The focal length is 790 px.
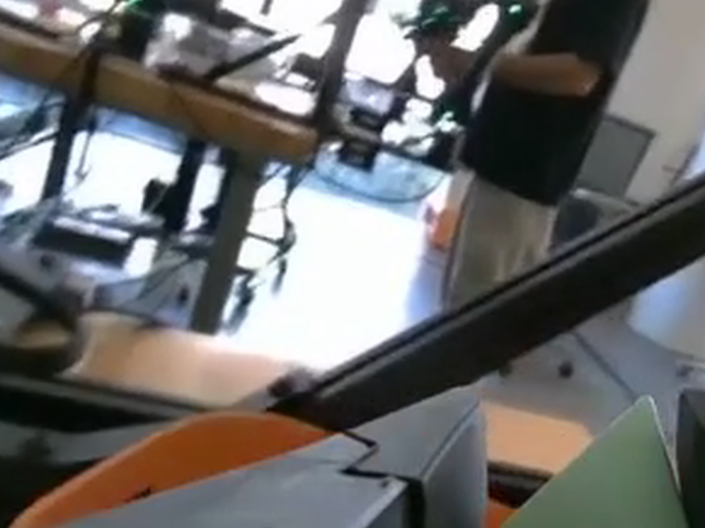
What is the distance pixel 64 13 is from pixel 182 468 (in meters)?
1.644

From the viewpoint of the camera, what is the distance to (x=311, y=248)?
3.650 metres

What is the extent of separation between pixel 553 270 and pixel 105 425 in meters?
0.166

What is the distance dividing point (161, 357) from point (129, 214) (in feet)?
7.904

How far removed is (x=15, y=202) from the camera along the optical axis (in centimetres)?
248.5

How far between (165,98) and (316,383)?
4.083 feet

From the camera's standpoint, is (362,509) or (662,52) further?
(662,52)

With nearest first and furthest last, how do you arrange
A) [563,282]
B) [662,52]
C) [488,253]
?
[563,282], [488,253], [662,52]

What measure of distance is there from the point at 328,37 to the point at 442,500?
5.715 feet

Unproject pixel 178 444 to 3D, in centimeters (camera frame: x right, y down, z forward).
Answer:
(-4.4, 4.7, 21.4)

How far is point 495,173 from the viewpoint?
6.132 feet

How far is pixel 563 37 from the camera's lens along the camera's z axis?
1784 millimetres

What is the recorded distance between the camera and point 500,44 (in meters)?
1.798

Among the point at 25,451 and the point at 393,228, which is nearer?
the point at 25,451

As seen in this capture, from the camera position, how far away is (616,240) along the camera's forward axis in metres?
0.246

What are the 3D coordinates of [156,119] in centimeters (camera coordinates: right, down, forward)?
(-32.2, -24.4, 143.2)

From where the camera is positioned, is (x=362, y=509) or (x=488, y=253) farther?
(x=488, y=253)

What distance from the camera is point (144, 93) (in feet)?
4.652

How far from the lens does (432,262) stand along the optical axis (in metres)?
3.989

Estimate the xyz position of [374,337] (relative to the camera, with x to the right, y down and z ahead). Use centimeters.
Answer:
(9.1, 27.5, 294.4)

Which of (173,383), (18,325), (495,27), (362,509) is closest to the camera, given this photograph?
(362,509)

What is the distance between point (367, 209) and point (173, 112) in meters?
2.675

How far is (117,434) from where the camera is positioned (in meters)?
0.262
